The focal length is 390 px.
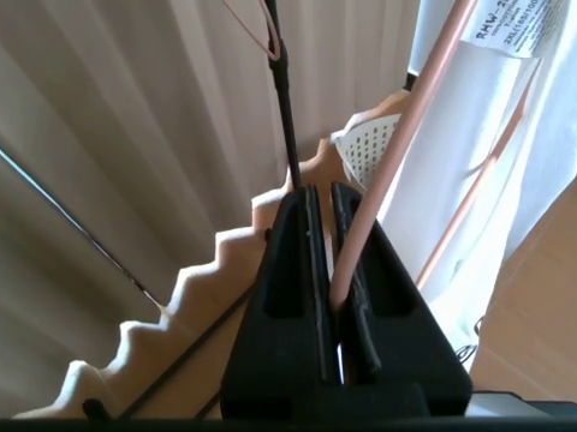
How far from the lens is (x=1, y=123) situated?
63.8cm

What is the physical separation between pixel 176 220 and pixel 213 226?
0.531ft

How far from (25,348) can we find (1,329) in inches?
4.40

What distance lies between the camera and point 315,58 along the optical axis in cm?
110.4

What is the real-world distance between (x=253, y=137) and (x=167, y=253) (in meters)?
0.42

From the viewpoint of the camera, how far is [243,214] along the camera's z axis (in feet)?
4.33

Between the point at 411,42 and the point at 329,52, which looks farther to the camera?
the point at 411,42

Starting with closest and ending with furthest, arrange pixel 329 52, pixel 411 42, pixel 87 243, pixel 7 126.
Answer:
pixel 7 126, pixel 87 243, pixel 329 52, pixel 411 42

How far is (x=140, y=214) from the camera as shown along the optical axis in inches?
38.44

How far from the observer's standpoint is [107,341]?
1161 mm

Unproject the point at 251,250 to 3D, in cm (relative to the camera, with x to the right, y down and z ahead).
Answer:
(-12.4, 11.7, 133.9)

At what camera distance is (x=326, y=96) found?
1259mm

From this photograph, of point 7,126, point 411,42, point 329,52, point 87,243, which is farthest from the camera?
point 411,42

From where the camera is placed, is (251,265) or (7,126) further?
(251,265)

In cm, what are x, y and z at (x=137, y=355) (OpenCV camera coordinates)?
(-45.4, 42.2, 117.7)

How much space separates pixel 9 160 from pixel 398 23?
1.19 m

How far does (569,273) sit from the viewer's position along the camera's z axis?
3.764 feet

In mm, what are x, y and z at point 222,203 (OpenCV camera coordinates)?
(-198, -39, 1195)

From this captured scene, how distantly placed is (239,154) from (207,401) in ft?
2.29

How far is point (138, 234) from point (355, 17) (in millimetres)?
850

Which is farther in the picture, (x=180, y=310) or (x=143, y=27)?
(x=180, y=310)

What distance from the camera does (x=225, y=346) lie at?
1161 millimetres

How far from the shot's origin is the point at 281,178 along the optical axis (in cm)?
137.1
